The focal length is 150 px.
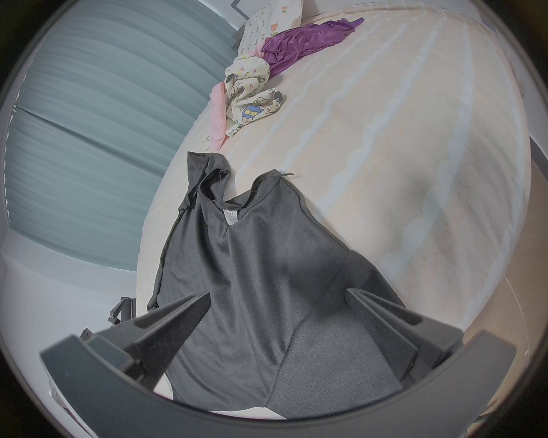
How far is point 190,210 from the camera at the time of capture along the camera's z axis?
0.328m

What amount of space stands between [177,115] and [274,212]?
1583 mm

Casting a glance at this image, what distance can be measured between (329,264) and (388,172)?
91 millimetres

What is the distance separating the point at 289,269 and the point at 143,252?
1.118 m

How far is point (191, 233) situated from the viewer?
29.5cm

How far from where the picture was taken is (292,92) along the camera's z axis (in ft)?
0.731

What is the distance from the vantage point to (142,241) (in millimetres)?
946

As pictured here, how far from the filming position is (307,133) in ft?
0.560

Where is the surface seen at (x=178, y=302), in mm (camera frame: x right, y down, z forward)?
(-52, 45, 65)

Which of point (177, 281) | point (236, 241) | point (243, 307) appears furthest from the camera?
point (177, 281)

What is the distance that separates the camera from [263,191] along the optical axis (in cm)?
17.6

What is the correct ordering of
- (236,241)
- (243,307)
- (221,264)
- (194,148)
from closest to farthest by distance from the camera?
(243,307)
(236,241)
(221,264)
(194,148)

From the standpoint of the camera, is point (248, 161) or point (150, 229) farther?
point (150, 229)

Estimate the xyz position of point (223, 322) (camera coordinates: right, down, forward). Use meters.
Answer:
(-0.064, 0.133, 0.161)

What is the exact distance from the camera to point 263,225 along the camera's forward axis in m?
0.165

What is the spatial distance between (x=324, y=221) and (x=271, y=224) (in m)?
0.058

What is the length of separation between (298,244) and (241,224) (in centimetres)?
7.6

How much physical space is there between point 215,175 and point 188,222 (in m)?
0.153

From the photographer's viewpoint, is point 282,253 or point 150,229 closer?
point 282,253

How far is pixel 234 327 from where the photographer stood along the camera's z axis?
15.0cm

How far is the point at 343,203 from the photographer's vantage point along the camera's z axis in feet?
0.396

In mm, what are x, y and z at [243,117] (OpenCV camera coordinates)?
(-60, -207, 262)
